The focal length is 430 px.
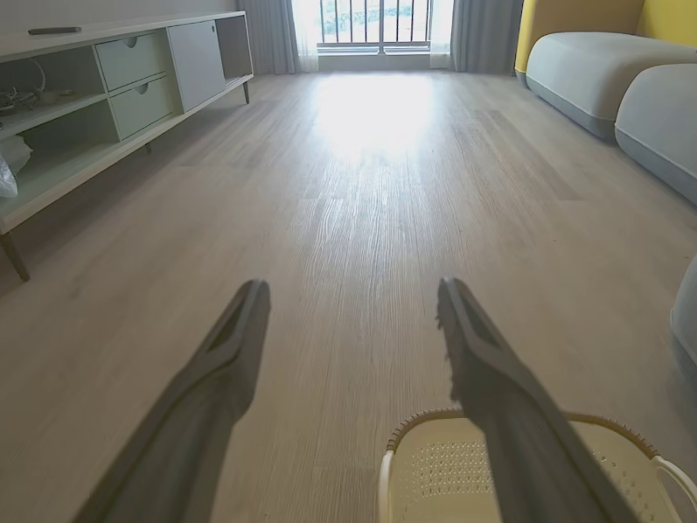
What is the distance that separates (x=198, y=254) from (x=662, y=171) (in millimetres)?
1422

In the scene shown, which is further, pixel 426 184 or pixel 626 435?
pixel 426 184

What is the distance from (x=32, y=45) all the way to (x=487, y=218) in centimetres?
124.3

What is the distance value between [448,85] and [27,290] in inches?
103.88

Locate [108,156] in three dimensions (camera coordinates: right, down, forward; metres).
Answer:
(-0.706, -0.308, 1.267)

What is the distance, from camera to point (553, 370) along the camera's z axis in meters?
0.746

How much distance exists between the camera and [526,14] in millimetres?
2560

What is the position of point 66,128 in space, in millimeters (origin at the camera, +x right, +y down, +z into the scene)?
(-870, -412, 1322)

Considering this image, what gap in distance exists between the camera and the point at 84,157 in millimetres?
1253

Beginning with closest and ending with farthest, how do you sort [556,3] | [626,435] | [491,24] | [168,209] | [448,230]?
1. [626,435]
2. [448,230]
3. [168,209]
4. [556,3]
5. [491,24]

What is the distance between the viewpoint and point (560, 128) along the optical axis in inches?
76.58

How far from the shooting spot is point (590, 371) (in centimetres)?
74.1

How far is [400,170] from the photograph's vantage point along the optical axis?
1.569 meters

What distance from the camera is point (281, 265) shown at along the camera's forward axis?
42.13 inches

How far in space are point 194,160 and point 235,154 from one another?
0.165m

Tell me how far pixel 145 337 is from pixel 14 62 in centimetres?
88.0

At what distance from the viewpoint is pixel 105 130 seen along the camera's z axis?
1320 mm

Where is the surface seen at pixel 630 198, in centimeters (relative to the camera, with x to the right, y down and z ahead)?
(88.9, -19.9, 130.1)

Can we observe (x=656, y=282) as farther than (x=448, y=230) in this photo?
No

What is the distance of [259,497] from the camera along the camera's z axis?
0.595 metres

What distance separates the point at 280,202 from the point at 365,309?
609mm

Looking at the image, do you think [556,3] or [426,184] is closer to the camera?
[426,184]

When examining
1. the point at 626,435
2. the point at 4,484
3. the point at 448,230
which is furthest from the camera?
the point at 448,230
